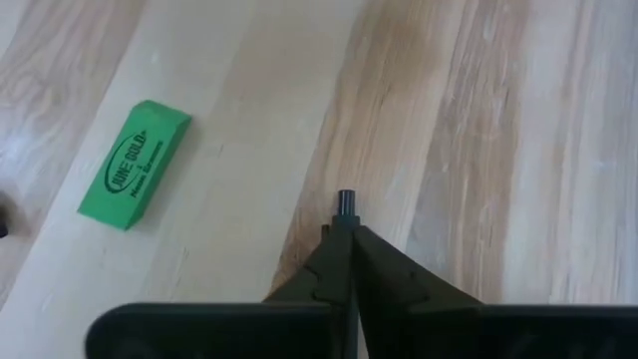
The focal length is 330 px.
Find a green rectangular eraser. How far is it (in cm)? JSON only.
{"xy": [135, 162], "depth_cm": 11.8}
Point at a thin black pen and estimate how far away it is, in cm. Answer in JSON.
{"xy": [346, 202], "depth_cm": 12.1}
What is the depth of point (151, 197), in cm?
12.1
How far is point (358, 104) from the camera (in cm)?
13.2
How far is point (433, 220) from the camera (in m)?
0.123
